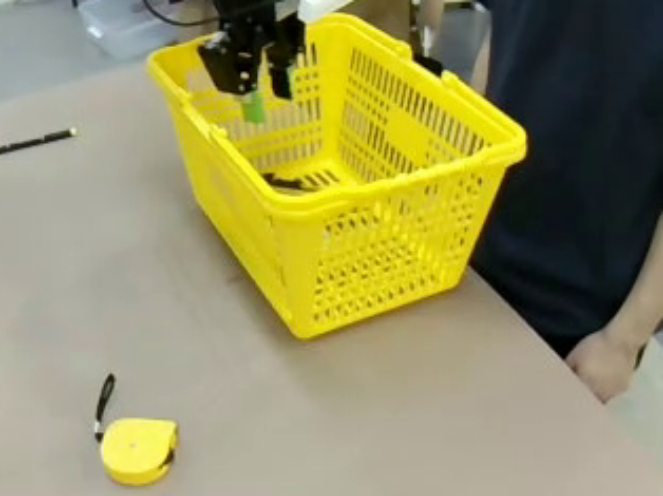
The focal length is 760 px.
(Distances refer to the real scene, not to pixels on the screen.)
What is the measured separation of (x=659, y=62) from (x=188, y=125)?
48.7 centimetres

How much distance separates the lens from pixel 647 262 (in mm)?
853

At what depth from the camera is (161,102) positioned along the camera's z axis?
1136mm

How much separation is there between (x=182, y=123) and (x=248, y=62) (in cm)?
12.7

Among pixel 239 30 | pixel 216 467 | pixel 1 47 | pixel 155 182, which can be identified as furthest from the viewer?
pixel 1 47

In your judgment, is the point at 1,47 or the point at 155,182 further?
the point at 1,47

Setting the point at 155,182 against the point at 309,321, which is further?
the point at 155,182

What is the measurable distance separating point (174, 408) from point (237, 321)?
0.403ft

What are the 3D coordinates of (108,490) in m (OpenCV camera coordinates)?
(-0.183, 0.198, 0.592)

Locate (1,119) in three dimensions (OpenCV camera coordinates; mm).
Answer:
(-505, -214, 1113)

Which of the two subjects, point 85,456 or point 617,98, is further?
point 617,98

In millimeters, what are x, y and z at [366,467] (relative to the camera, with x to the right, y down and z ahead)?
(31, 181, 620)

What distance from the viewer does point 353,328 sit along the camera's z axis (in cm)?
75.1

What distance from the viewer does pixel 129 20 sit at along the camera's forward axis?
3494mm

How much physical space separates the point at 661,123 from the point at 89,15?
11.077 ft

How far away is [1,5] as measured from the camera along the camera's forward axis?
4.07 m

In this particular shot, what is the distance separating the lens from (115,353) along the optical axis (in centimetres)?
71.6

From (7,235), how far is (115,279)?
177 millimetres

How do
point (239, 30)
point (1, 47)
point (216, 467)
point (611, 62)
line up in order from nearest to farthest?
point (216, 467) < point (239, 30) < point (611, 62) < point (1, 47)

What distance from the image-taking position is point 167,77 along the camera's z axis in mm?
769

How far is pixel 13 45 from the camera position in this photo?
11.605ft

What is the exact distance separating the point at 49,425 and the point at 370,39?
541mm

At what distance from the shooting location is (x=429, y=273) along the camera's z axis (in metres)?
0.74
